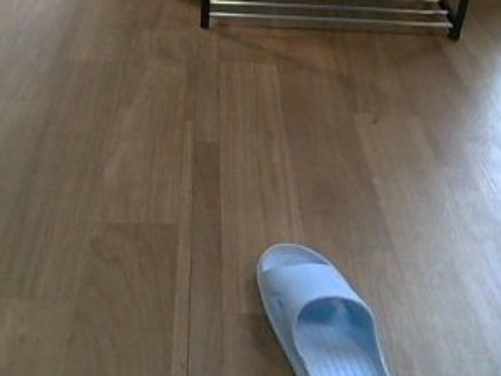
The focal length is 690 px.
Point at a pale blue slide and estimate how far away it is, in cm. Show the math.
Position in the image: (325, 327)
Edge pixels: (293, 367), (375, 328)
Span in pixels = √((375 - 293)² + (367 - 328)²) = 91 px
True span ≈ 9.3 cm
Distance = focal length × true span / span in pixels = 690 × 9.3 / 91 = 70.5 cm
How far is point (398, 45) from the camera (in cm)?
126.8
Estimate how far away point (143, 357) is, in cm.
68.0
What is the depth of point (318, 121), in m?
1.039
